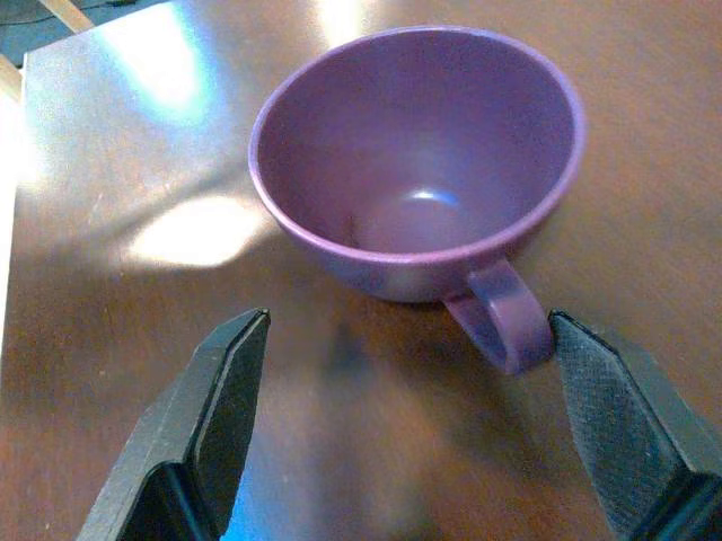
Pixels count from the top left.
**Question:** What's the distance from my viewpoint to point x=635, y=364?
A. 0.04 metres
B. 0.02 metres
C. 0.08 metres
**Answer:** C

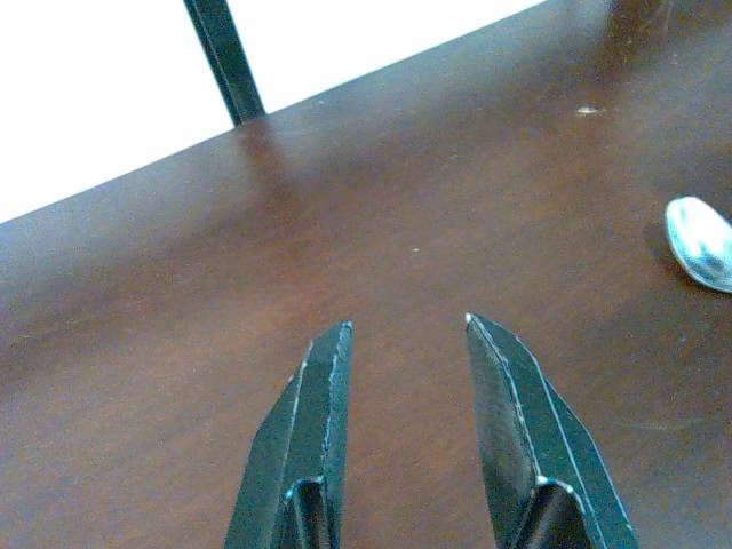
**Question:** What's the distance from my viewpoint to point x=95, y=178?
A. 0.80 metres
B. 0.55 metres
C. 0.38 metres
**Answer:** B

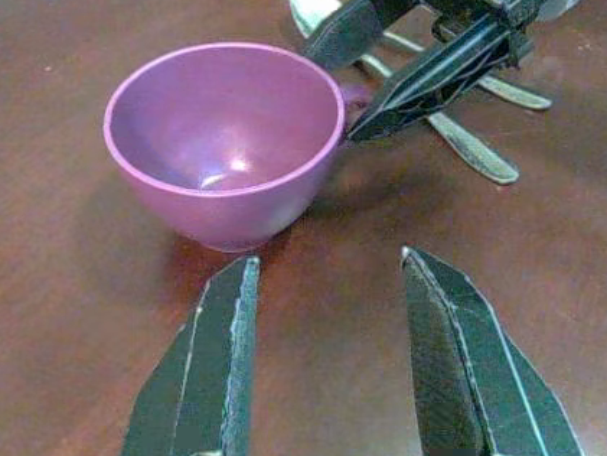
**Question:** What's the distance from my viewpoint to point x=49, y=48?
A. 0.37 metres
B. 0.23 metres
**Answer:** A

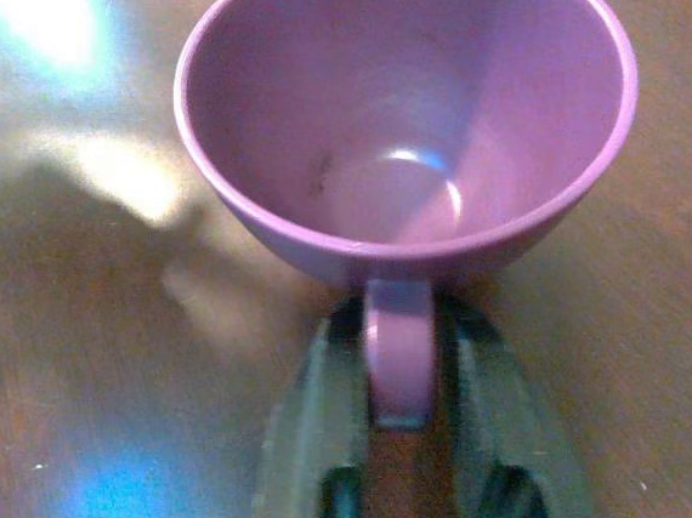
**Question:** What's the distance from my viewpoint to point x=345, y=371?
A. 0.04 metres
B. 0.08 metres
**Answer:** B

